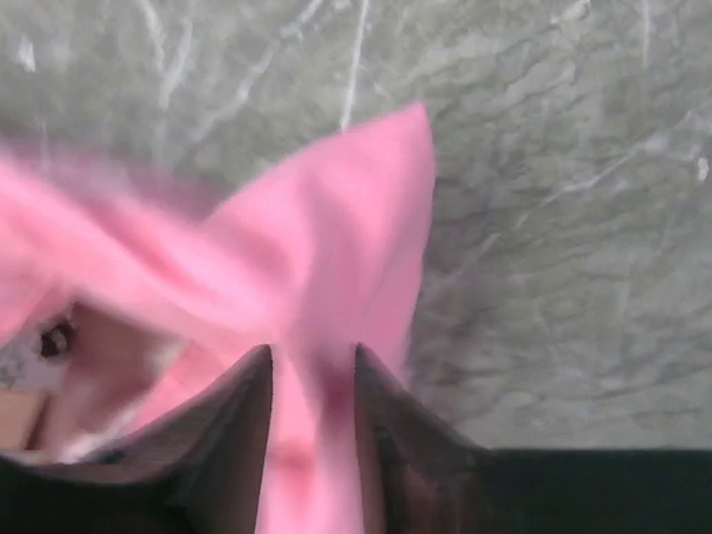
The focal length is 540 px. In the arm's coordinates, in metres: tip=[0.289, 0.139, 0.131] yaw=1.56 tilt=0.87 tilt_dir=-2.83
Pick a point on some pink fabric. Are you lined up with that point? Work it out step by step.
Pink fabric: at (69, 244)
Going straight down, the gripper lands at: (411, 317)
Error right in the picture ≈ -0.156 m
Error up in the picture ≈ 0.035 m
Picture right, in the arm's axes = (cos(yaw), sin(yaw)) = (cos(1.56), sin(1.56)) = (0.011, 1.000)
Picture up, in the arm's axes = (-sin(yaw), cos(yaw)) = (-1.000, 0.011)
Move = error right · picture right + error up · picture up = -0.156 · (0.011, 1.000) + 0.035 · (-1.000, 0.011) = (-0.037, -0.156) m
Goal = tip + move = (0.289, 0.139) + (-0.037, -0.156) = (0.252, -0.017) m
Distance to move = √((-0.037)² + (-0.156)²) = 0.160 m
Lined up (within 0.02 m)? 0.160 ≥ 0.02, so no
